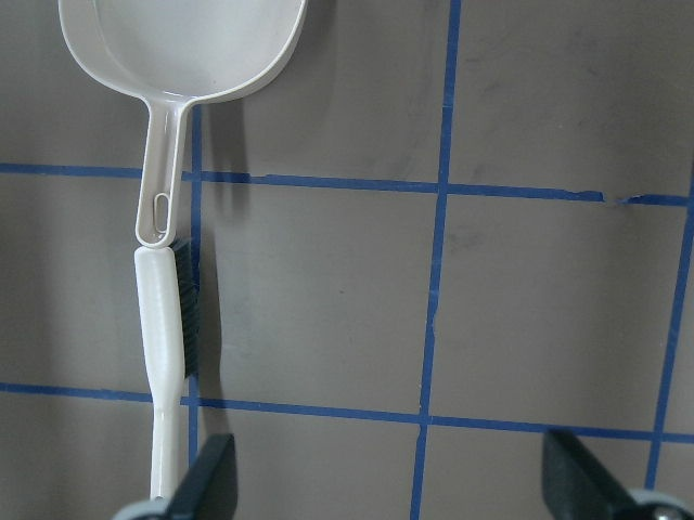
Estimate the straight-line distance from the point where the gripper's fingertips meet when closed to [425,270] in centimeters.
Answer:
34.9

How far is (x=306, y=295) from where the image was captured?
51.2cm

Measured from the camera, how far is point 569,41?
461 mm

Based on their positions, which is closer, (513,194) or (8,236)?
(513,194)

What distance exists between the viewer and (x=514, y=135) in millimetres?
477

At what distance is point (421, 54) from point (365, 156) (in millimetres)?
107

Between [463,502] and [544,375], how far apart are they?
16.2 cm

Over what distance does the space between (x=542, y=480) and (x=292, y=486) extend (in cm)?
45.4

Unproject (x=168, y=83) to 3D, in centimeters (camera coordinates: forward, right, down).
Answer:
(49.1, -18.1, -17.0)

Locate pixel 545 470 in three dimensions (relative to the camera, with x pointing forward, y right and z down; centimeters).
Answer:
(14.2, 5.5, 6.1)

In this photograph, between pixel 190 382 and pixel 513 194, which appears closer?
pixel 513 194

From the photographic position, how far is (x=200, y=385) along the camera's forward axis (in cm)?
53.3

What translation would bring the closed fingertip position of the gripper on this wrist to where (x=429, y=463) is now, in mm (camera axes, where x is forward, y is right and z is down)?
(369, 70, 158)

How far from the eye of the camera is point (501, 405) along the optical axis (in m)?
0.515

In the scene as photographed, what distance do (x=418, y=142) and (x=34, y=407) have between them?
0.503m

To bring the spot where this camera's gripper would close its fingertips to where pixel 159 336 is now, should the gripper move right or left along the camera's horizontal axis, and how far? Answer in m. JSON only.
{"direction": "left", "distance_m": 0.191}

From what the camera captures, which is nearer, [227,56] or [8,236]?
[227,56]

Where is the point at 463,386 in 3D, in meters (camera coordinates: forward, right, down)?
(0.515, 0.113, 0.133)

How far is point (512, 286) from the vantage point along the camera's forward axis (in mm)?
497

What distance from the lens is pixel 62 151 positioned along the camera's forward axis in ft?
1.659

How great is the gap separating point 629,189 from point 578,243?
6.9 centimetres

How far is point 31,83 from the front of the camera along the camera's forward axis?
1.623 ft

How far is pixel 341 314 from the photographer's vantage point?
51.2 cm

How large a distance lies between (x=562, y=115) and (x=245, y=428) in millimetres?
450

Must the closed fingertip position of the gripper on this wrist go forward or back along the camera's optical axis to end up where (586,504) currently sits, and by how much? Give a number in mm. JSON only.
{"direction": "back", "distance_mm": 41}
